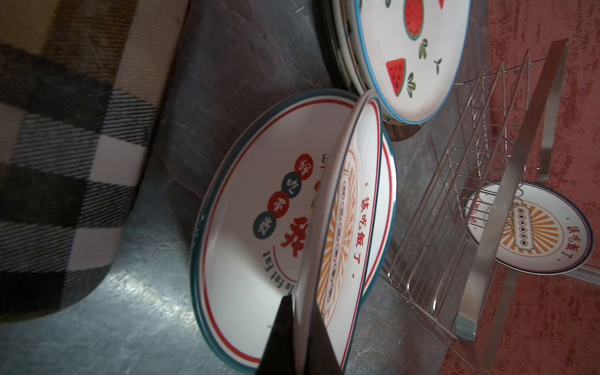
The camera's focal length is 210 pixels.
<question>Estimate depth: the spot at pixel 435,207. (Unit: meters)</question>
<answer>0.392</answer>
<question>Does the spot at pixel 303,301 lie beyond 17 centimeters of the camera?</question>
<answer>No.</answer>
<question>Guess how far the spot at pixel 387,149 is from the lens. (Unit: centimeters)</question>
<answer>19.2</answer>
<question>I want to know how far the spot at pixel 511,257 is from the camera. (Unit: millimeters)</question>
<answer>391</answer>
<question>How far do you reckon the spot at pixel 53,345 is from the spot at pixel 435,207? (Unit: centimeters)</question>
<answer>47.8</answer>
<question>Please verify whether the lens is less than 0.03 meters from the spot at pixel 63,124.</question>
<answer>No.</answer>
